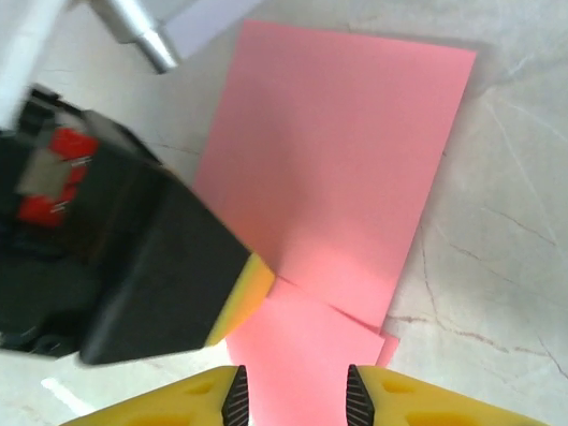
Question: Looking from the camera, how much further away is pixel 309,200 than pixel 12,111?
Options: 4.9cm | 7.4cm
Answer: 7.4cm

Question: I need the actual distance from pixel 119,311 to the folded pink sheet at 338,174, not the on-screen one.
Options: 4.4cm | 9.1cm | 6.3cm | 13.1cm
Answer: 9.1cm

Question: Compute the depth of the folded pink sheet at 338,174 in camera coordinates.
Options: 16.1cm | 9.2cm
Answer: 16.1cm

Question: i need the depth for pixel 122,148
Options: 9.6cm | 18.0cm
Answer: 9.6cm

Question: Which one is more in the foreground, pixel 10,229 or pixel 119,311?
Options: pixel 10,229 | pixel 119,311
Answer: pixel 10,229

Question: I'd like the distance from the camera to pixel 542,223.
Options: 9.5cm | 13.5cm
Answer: 13.5cm

